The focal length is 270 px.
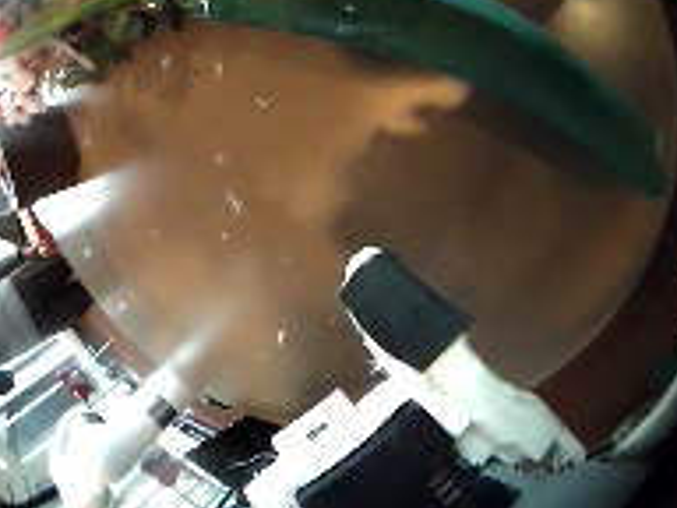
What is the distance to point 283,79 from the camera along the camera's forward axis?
118 millimetres

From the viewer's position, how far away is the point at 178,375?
15.43 inches

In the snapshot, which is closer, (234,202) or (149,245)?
(234,202)

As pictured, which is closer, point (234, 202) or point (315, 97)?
point (315, 97)

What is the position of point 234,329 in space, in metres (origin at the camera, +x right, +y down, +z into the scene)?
(-0.097, 0.078, 0.250)

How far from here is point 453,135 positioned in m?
0.12

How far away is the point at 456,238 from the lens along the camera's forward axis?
14.4cm

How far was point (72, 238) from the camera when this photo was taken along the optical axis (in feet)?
1.01

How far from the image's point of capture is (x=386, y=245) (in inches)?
6.18

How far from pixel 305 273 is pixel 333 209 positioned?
0.05 meters

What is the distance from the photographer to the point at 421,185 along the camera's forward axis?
0.13 metres

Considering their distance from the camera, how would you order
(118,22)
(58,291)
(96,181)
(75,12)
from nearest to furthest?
(75,12) < (118,22) < (96,181) < (58,291)

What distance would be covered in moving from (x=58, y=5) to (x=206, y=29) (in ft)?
0.30

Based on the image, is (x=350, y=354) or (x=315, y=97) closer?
(x=315, y=97)

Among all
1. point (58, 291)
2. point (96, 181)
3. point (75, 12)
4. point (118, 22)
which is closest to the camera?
point (75, 12)

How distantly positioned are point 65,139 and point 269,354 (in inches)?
13.15

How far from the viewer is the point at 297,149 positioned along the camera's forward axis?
5.46 inches

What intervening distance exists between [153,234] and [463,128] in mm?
261

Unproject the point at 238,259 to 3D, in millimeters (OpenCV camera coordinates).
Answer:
(-75, 6, 197)

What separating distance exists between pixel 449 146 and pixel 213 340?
0.938ft

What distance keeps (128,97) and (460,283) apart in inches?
10.68

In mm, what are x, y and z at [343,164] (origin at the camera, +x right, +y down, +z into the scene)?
(4, -46, 138)

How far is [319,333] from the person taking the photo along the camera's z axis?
0.698ft
